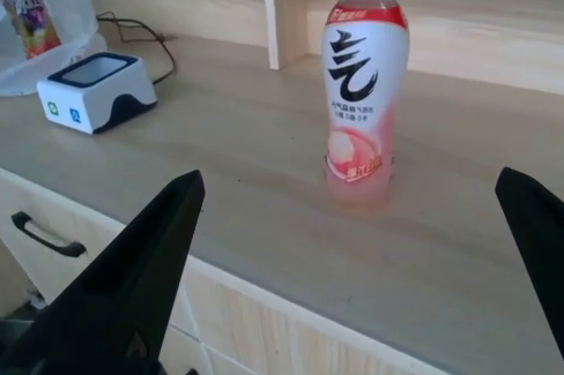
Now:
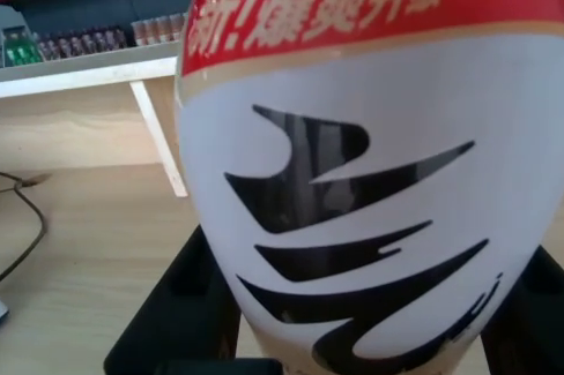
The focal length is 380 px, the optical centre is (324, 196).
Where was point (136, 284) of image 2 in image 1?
[236, 108]
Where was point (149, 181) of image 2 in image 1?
[252, 56]
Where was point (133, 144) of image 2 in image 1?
[245, 26]
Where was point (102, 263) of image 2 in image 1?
[214, 93]
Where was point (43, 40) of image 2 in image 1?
out of view
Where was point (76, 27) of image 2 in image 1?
out of view
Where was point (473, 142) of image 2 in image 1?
out of view
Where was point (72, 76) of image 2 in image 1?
out of view
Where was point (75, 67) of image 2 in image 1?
out of view
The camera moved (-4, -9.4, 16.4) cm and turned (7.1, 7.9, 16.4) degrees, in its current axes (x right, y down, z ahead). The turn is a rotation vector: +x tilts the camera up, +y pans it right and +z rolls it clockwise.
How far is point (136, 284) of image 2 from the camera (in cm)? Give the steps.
In image 1: (236, 108)
Lens distortion: small
Without the rotation = (236, 108) rotated by (-7.1, -7.9, -16.4) degrees = (166, 190)
Parallax in y = 190 - 284 = -94 px
Pixels from centre = 190 - 196 = -6 px
Depth = (focal length * move down - pixels from centre * move ahead) / parallax = (380 * (-9.4) - (-6) * 16.4) / (-94) = (-3572 - (-98.4)) / (-94) = -3473.6 / (-94) = 37.0 cm
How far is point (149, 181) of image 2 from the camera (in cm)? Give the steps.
In image 1: (252, 56)
Lens distortion: small
Without the rotation = (252, 56) rotated by (-7.1, -7.9, -16.4) degrees = (169, 135)
Parallax in y = 135 - 181 = -46 px
Pixels from centre = 135 - 196 = -61 px
Depth = (focal length * move down - pixels from centre * move ahead) / parallax = (380 * (-9.4) - (-61) * 16.4) / (-46) = (-3572 - (-1000.4)) / (-46) = -2571.6 / (-46) = 55.9 cm
